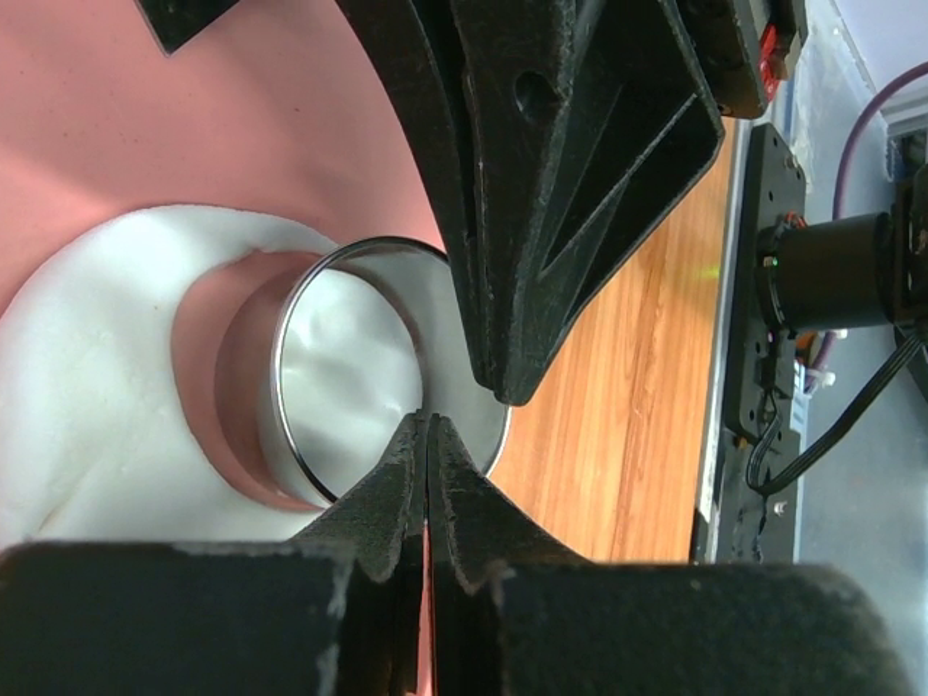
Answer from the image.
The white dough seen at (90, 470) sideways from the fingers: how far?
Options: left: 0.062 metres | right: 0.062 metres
left: 0.062 metres
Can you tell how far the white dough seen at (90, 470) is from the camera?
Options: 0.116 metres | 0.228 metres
0.116 metres
